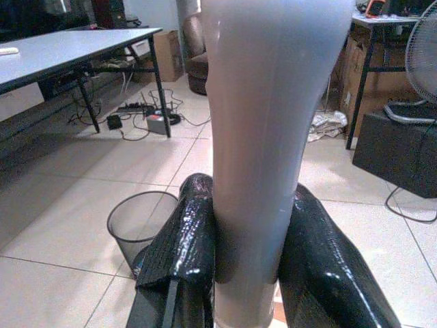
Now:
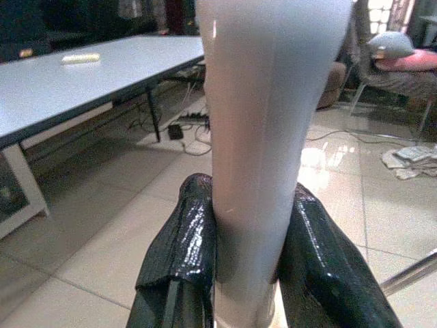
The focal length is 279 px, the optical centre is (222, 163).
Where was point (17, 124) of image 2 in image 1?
out of view
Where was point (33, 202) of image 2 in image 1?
out of view
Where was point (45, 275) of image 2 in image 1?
out of view
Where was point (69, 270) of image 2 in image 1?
[14, 248]
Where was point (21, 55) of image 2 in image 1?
out of view
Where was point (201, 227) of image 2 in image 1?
on the gripper
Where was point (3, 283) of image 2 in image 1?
out of view
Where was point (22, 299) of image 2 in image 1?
out of view
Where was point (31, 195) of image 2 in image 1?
out of view
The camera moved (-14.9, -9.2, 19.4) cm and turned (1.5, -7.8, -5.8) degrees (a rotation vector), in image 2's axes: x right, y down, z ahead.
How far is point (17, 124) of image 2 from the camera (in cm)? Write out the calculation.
In image 1: out of view, so can't triangulate
Depth ≈ 46.9 cm
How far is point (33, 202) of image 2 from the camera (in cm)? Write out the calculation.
In image 1: out of view, so can't triangulate
Depth ≈ 116.8 cm
